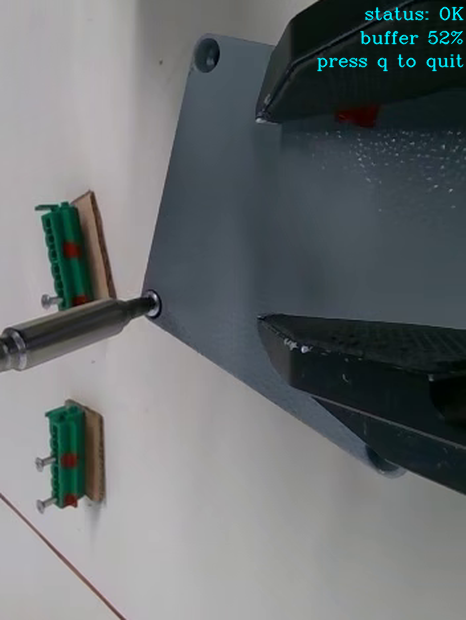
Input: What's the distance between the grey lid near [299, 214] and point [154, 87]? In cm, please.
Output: approx. 12 cm
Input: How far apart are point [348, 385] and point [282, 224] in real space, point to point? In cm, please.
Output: approx. 5 cm
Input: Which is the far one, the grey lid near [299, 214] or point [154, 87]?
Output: point [154, 87]
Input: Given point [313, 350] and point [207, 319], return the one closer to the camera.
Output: point [313, 350]
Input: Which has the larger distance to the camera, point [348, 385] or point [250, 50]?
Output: point [250, 50]
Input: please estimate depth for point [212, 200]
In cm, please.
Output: approx. 12 cm
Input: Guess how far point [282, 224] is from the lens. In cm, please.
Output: approx. 10 cm
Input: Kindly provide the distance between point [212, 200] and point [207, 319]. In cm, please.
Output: approx. 3 cm
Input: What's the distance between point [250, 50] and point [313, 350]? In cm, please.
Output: approx. 7 cm
